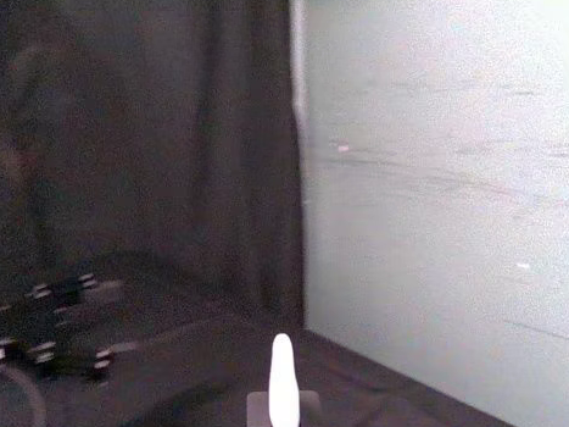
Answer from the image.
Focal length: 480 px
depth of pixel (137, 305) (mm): 665
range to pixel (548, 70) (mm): 633
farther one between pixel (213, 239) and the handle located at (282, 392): pixel (213, 239)
